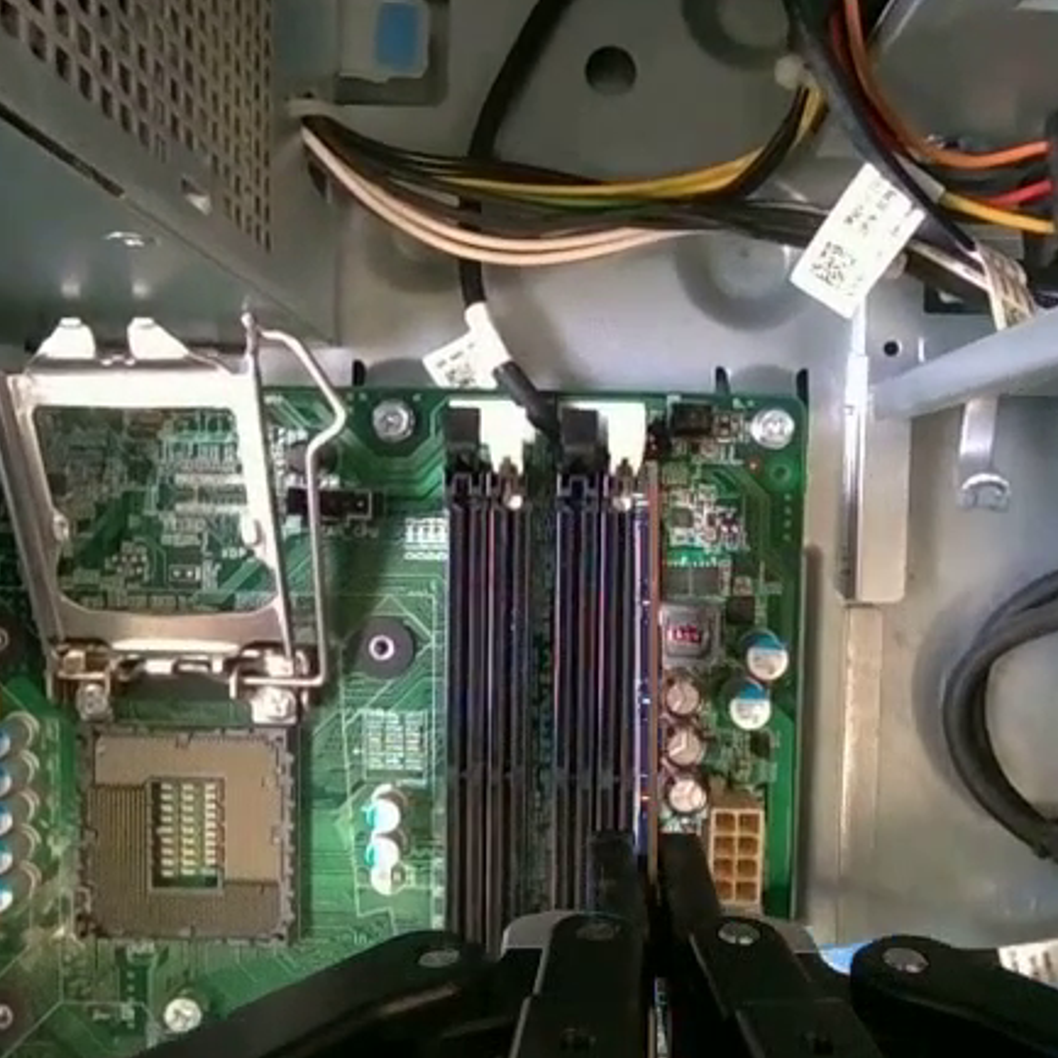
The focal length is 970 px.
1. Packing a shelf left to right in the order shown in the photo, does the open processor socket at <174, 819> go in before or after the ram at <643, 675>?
Before
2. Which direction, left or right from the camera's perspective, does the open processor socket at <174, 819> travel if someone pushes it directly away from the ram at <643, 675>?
Left
